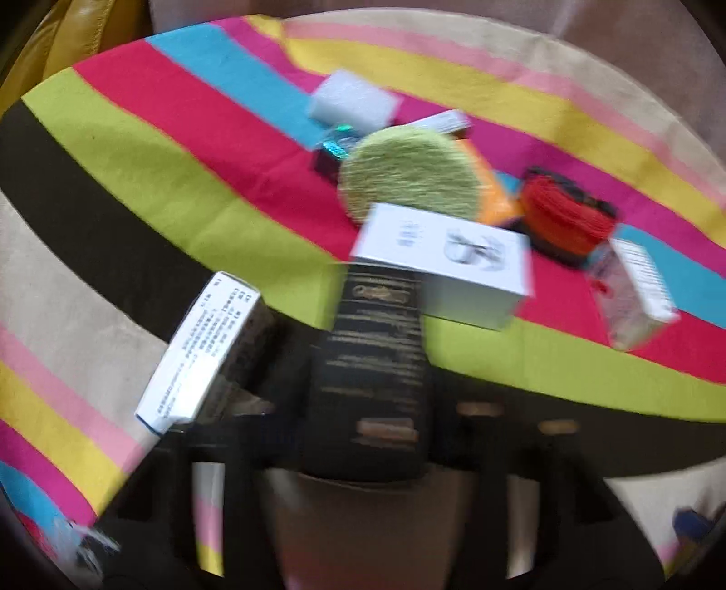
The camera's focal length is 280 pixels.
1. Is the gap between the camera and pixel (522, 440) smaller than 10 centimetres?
Yes
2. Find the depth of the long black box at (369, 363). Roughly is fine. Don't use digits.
Nine centimetres
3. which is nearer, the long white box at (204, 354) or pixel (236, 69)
The long white box at (204, 354)
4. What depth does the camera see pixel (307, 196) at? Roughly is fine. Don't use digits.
Seventeen centimetres
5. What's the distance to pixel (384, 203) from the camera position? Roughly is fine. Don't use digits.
Fifteen centimetres
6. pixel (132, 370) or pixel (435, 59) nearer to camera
Pixel (132, 370)
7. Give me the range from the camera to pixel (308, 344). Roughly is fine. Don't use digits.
Thirteen centimetres
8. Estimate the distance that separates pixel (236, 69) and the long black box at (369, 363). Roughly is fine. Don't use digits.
Twenty-five centimetres
